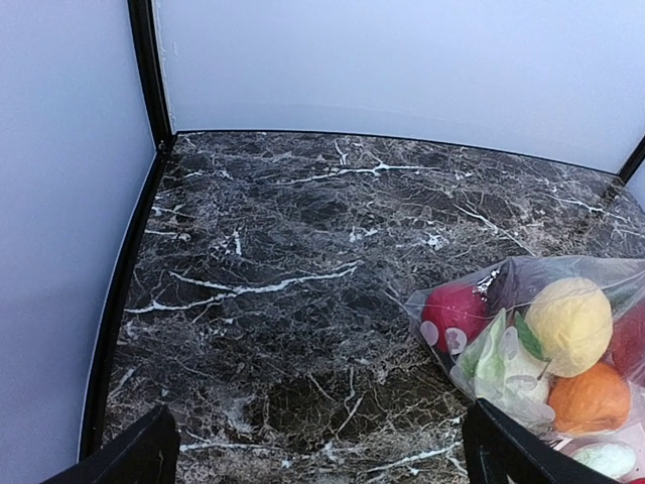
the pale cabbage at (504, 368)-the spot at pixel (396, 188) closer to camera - the pale cabbage at (504, 368)
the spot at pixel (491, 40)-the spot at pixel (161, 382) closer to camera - the spot at pixel (161, 382)
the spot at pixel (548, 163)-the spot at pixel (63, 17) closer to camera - the spot at pixel (63, 17)
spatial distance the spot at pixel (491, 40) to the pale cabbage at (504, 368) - 21.4 in
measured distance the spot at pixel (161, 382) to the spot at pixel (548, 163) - 32.6 in
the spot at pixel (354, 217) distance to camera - 18.7 in
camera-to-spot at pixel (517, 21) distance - 17.6 in
